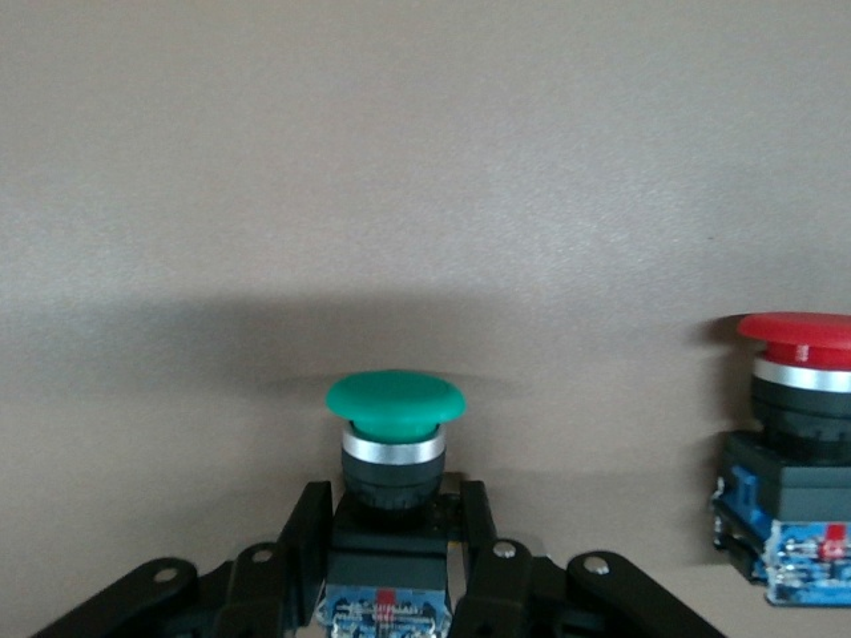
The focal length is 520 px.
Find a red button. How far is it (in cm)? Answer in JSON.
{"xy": [805, 339], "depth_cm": 13.3}
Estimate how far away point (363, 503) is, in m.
0.14
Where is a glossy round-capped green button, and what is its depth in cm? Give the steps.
Location: (394, 406)
Edges: (329, 407), (464, 407)
Span in the image = 464 − 329 = 135 px
Actual span ≈ 3.6 cm
Distance from the camera = focal length × actual span ÷ span in the image = 520 × 3.6 ÷ 135 = 13.9 cm
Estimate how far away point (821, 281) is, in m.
0.16
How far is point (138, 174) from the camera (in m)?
0.16
